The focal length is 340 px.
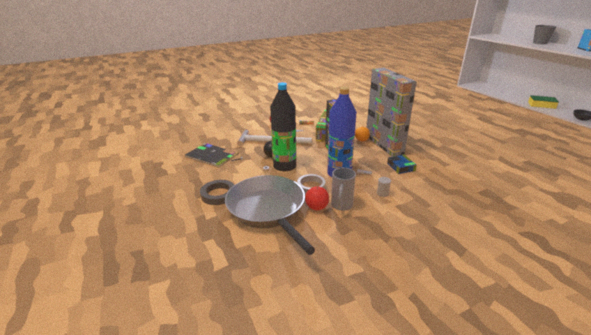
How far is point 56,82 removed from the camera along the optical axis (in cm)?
228.7

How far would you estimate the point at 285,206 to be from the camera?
1.044 m

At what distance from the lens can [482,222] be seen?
38.31 inches

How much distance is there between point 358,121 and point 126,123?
3.686ft

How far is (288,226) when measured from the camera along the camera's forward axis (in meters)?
0.890

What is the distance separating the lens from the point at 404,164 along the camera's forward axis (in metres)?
1.212

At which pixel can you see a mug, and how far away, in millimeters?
(343,188), 991 millimeters

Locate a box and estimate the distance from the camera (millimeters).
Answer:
(401, 164), 1212 millimeters

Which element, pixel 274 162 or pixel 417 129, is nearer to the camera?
pixel 274 162

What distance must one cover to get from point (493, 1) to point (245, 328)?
6.952ft

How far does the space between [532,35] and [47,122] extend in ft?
8.363

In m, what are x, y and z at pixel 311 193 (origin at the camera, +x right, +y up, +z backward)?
(0.047, -0.078, -1.004)

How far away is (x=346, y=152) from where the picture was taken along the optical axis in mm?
1135

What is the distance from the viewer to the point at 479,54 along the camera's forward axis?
6.686ft

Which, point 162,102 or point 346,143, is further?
point 162,102

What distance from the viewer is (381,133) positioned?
4.460 ft

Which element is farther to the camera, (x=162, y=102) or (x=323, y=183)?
(x=162, y=102)

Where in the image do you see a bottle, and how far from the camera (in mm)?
(284, 130), 1152 mm

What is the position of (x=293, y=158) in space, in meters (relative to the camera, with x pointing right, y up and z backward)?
(-0.006, 0.032, -1.226)

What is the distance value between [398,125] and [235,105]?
945mm
